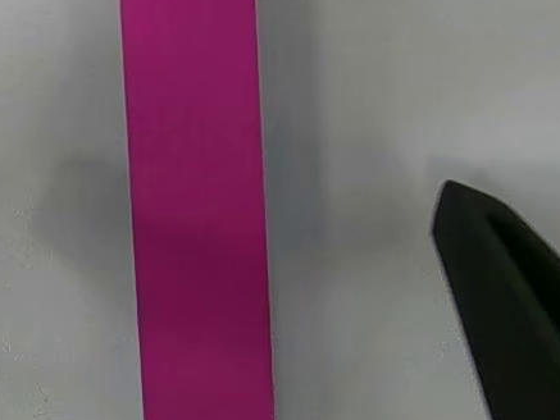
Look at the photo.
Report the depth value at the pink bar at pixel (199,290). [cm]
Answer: About 12.2 centimeters
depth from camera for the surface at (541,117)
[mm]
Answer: About 138 millimeters
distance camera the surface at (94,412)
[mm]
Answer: About 133 millimeters
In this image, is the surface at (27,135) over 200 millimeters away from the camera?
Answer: Nope
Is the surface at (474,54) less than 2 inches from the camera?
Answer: Nope
